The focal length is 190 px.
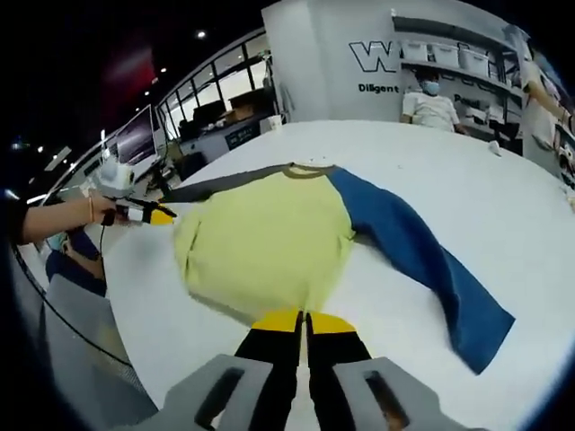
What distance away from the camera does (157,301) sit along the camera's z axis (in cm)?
22.1

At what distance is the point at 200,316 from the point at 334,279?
170mm

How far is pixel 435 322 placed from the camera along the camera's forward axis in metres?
0.132

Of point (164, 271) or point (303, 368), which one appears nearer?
point (303, 368)

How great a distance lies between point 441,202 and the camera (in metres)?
0.264

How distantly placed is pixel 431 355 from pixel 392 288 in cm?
8.9

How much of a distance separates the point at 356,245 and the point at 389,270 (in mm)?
57

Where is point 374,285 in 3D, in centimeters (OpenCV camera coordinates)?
(8.5, 6.7, 18.8)

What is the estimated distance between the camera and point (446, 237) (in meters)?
0.207

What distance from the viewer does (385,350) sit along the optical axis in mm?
130

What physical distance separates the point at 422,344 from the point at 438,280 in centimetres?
7.2

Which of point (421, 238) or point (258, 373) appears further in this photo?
point (421, 238)

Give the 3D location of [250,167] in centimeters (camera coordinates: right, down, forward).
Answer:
(-14.6, -18.1, 57.3)

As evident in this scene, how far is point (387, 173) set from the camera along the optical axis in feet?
1.225

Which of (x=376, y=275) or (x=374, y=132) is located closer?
(x=376, y=275)

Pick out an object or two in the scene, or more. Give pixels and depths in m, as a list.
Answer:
- blue sleeve (422, 260): 0.175 m

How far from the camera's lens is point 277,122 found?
1.063 meters

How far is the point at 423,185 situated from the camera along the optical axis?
31.4 cm
